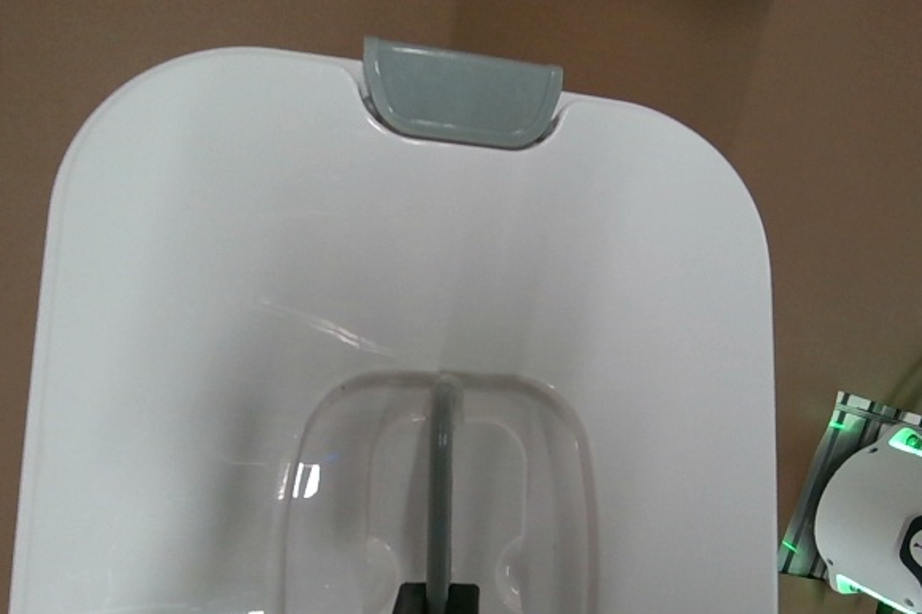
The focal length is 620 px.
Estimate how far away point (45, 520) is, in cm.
15.1
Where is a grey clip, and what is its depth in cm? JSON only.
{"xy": [436, 94], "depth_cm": 17.5}
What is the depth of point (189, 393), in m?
0.174
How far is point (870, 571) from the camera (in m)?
0.583
